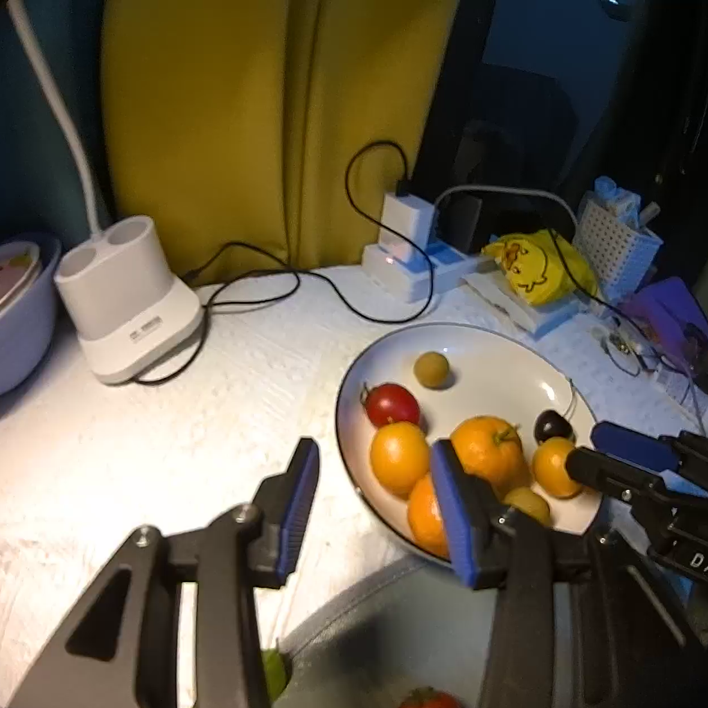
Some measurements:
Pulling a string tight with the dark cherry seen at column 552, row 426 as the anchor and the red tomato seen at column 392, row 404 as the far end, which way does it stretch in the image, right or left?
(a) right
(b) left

b

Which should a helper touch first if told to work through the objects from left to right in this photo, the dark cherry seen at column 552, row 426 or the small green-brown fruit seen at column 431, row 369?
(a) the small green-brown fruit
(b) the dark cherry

a

